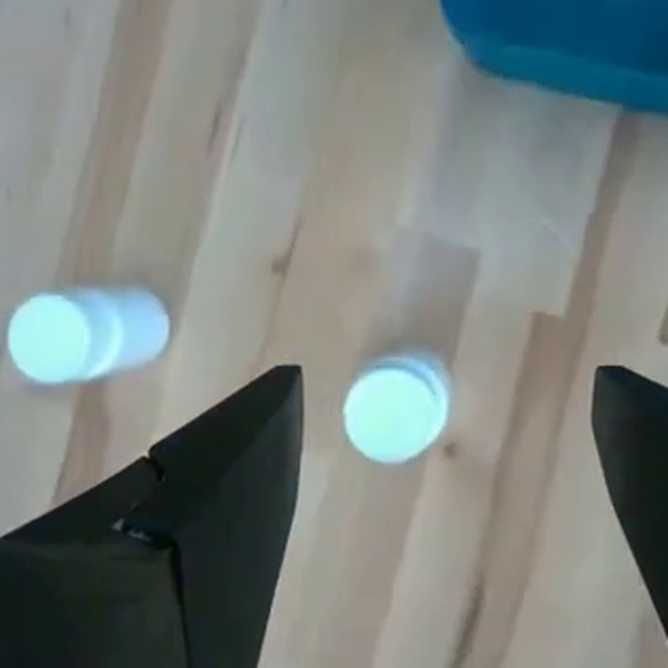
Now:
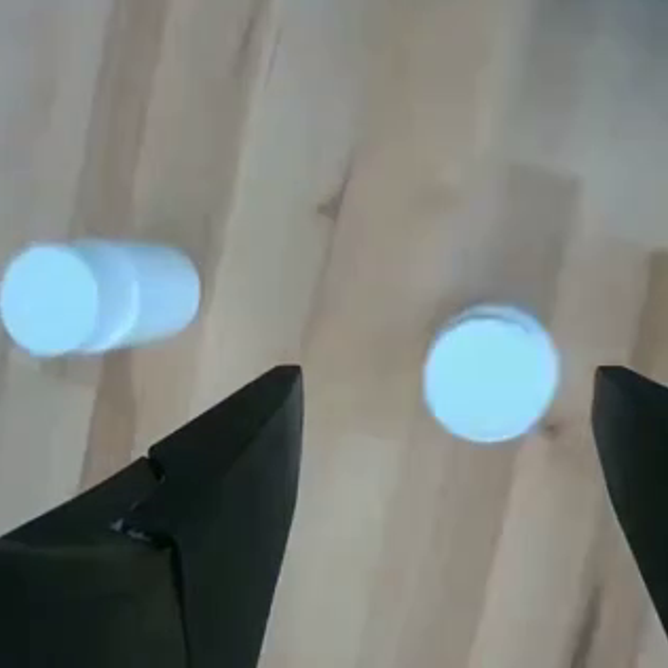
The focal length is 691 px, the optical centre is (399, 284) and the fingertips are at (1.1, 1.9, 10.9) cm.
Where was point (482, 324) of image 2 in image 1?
[391, 371]
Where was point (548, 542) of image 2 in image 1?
[443, 545]
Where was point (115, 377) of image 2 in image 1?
[90, 399]
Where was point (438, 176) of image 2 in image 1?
[367, 243]
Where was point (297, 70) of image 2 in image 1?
[256, 153]
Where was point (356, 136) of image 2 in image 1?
[302, 208]
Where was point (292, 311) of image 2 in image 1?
[244, 352]
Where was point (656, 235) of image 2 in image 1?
[536, 300]
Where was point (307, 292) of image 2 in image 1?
[257, 334]
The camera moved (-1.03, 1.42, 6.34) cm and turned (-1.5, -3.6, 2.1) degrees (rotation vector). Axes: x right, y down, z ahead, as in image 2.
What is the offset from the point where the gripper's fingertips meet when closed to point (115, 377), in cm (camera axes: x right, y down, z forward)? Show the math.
In image 1: (90, 399)
Lens distortion: small
With the camera's turn undone = (90, 399) rotated by (1.5, 3.6, -2.1) degrees = (146, 388)
Parallax in x = 146 - 115 = 31 px
Pixels from centre = 146 - 399 = -253 px
Depth = (focal length × move right - pixels from centre × move ahead) / parallax = (691 × (-1.03) - (-253) × 6.34) / 31 = (-711.73 - (-1604.02)) / 31 = 892.29 / 31 = 28.8 cm
Right of the camera = (x - centre x) × depth / focal length = (115 - 399) × 28.8 / 691 = -11.8 cm
Down from the camera = (y - centre y) × depth / focal length = (377 - 284) × 28.8 / 691 = 3.9 cm
From the fingertips = (right, down, depth) - fingertips = (-11.8, 3.9, 28.8) - (1.1, 1.9, 10.9) = (-12.9, 2.0, 17.9) cm
Between the fingers? no
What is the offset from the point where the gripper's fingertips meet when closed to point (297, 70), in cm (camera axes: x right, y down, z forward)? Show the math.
In image 1: (256, 153)
Lens distortion: small
With the camera's turn undone = (256, 153) rotated by (1.5, 3.6, -2.1) degrees = (295, 140)
Parallax in y = 140 - 70 = 70 px
Pixels from centre = 140 - 284 = -144 px
Depth = (focal length × move down - pixels from centre × move ahead) / parallax = (691 × 1.42 - (-144) × 6.34) / 70 = (981.22 - (-912.96)) / 70 = 1894.18 / 70 = 27.1 cm
Right of the camera = (x - centre x) × depth / focal length = (297 - 399) × 27.1 / 691 = -4.0 cm
Down from the camera = (y - centre y) × depth / focal length = (70 - 284) × 27.1 / 691 = -8.4 cm
From the fingertips = (right, down, depth) - fingertips = (-4.0, -8.4, 27.1) - (1.1, 1.9, 10.9) = (-5.1, -10.3, 16.2) cm
Between the fingers? no
